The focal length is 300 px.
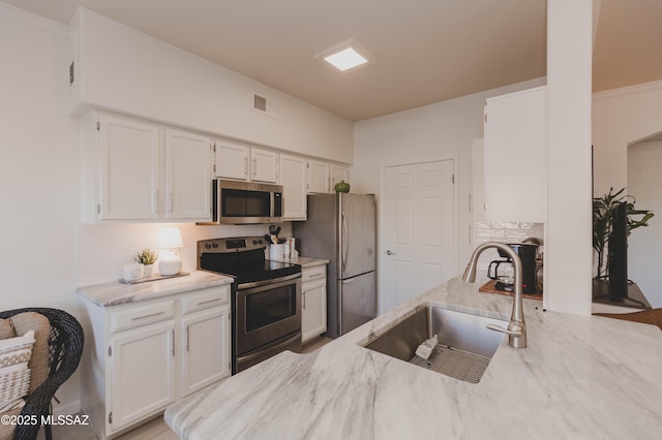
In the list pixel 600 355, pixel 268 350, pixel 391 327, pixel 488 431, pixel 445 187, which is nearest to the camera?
pixel 488 431

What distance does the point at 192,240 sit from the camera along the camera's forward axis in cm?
286

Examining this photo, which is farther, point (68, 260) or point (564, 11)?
point (68, 260)

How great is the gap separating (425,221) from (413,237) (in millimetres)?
249

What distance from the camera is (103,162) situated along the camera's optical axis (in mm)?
2068

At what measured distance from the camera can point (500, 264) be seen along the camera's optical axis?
2.37 meters

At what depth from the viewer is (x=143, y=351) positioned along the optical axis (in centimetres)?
200

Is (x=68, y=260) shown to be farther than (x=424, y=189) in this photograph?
No

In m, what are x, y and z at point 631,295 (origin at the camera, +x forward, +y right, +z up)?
(2.15, 2.13, -0.54)

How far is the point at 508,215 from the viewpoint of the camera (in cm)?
180

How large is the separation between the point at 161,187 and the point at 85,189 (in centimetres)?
51

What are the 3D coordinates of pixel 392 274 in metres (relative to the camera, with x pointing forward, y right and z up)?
(3.94, 0.80, -0.71)

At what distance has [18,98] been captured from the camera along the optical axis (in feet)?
6.68

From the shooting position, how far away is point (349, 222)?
3504 millimetres

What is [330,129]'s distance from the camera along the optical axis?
155 inches

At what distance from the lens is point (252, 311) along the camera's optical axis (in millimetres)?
2557

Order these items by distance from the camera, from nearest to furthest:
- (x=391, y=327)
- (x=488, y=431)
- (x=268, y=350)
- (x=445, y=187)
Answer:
(x=488, y=431)
(x=391, y=327)
(x=268, y=350)
(x=445, y=187)

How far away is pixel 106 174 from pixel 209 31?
1260mm

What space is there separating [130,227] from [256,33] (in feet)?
5.96

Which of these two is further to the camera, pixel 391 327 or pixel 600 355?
pixel 391 327

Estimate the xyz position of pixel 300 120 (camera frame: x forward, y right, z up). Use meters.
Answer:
(3.49, -0.35, 1.15)

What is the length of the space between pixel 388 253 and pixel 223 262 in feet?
6.77

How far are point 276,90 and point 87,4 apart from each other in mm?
1606
